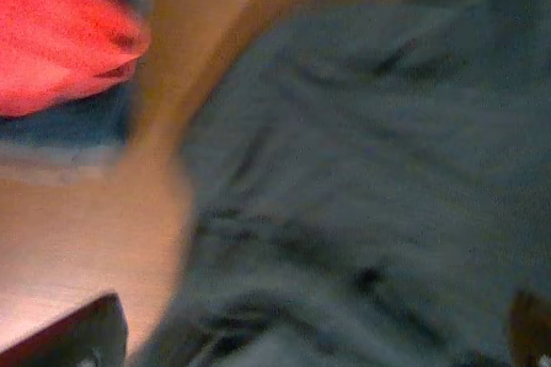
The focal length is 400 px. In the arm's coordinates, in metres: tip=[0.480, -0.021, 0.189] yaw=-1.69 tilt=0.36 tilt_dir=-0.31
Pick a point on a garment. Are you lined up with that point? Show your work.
Garment: at (438, 166)
Spot straight below the gripper: (297, 190)
Gap right in the image ≈ 0.104 m
Gap up in the image ≈ 0.017 m
Image right, in the arm's axes = (cos(yaw), sin(yaw)) = (cos(-1.69), sin(-1.69)) = (-0.119, -0.993)
Image up, in the arm's axes = (-sin(yaw), cos(yaw)) = (0.993, -0.119)
Move = gap right × image right + gap up × image up = 0.104 × (-0.119, -0.993) + 0.017 × (0.993, -0.119) = (0.005, -0.105) m
Target = tip + move = (0.480, -0.021) + (0.005, -0.105) = (0.485, -0.126) m
Distance to move = √(0.005² + (-0.105)²) = 0.105 m
Lined up (within 0.02 m)? 0.105 ≥ 0.02, so no
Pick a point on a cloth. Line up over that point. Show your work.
Cloth: at (37, 37)
Spot straight below the gripper: (297, 190)
Gap right in the image ≈ -0.129 m
Gap up in the image ≈ 0.086 m
Image right, in the arm's axes = (cos(yaw), sin(yaw)) = (cos(-1.69), sin(-1.69)) = (-0.119, -0.993)
Image up, in the arm's axes = (-sin(yaw), cos(yaw)) = (0.993, -0.119)
Move = gap right × image right + gap up × image up = -0.129 × (-0.119, -0.993) + 0.086 × (0.993, -0.119) = (0.101, 0.118) m
Target = tip + move = (0.480, -0.021) + (0.101, 0.118) = (0.581, 0.097) m
Distance to move = √(0.101² + 0.118²) = 0.155 m
Lined up before moving (within 0.02 m)? 0.155 ≥ 0.02, so no
